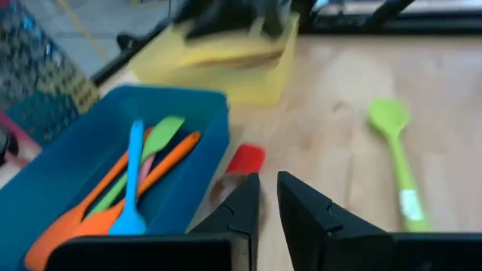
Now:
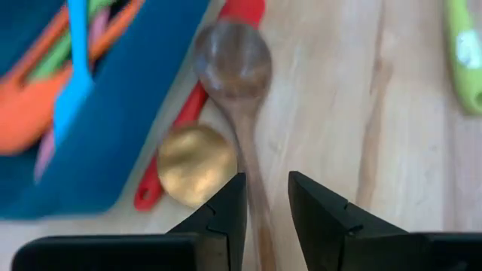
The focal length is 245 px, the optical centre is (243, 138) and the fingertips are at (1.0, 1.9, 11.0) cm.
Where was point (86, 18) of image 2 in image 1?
[139, 162]
